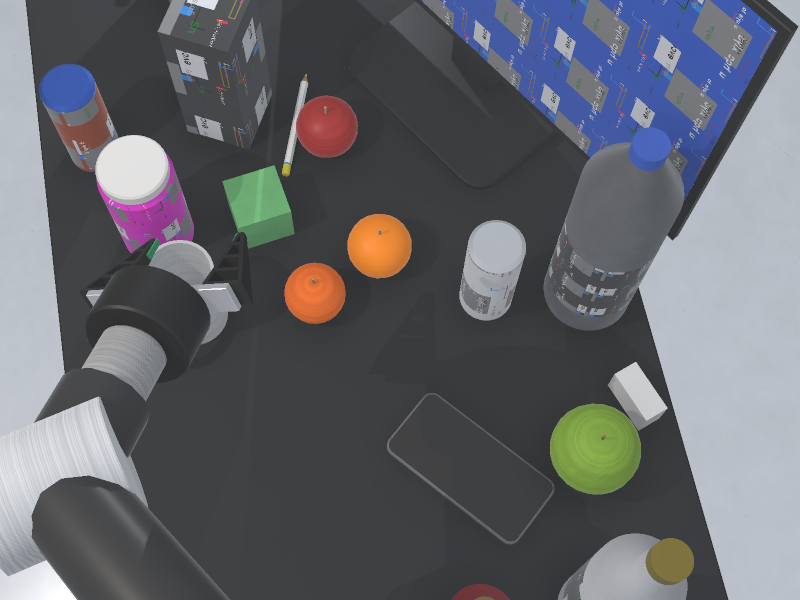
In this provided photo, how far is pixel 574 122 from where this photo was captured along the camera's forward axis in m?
1.158

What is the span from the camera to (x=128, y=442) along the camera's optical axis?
76.4 cm

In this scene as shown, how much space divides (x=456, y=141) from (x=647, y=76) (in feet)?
0.994

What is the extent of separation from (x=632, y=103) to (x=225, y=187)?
1.339ft

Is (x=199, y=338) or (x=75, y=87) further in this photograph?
(x=75, y=87)

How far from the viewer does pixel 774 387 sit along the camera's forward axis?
1937 mm

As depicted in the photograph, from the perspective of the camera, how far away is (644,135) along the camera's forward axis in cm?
93.4

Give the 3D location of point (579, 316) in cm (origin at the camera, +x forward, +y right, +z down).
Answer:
(117.6, 17.6, 1.6)

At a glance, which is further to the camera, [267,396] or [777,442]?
[777,442]

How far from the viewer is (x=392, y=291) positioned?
47.95 inches

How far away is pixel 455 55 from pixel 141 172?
38.4 centimetres

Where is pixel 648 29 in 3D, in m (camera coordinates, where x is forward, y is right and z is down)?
(0.958, 0.198, -0.216)

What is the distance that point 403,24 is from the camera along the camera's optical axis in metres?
1.319

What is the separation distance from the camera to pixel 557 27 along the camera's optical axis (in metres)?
1.065

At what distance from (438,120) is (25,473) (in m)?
0.692

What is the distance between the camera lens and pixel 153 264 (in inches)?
44.19

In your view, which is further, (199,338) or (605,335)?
(605,335)

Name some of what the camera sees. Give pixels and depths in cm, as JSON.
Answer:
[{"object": "block", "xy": [637, 396], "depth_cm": 114.4}, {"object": "box", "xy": [218, 67], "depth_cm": 112.8}]
